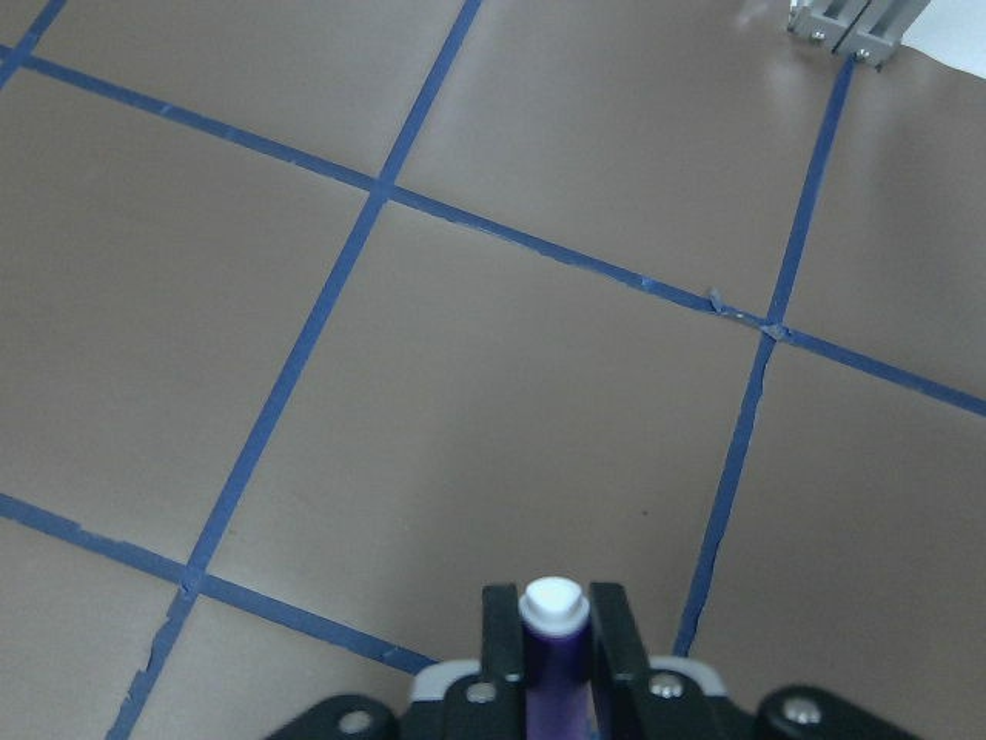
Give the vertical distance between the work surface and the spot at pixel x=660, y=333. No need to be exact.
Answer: It's 0 cm up.
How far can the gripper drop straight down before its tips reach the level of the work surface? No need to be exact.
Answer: The tips are 21 cm up.
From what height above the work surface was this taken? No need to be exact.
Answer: It's 38 cm up.
